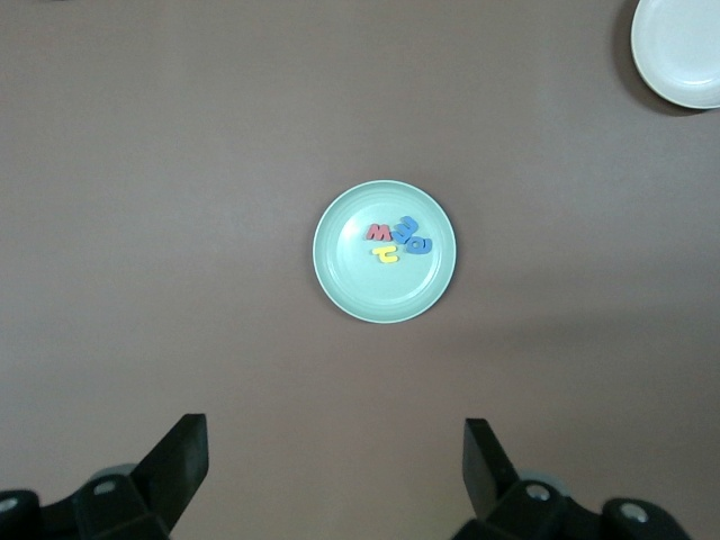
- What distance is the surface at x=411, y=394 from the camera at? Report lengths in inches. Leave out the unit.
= 25.7
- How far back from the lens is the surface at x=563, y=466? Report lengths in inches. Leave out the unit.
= 25.6
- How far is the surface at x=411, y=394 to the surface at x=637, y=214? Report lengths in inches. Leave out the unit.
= 16.3
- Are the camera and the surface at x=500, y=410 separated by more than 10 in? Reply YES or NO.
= YES
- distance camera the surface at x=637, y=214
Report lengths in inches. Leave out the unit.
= 24.0
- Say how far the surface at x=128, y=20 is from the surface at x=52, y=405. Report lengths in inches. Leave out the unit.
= 23.4
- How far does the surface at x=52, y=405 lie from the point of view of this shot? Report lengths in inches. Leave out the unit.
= 26.9
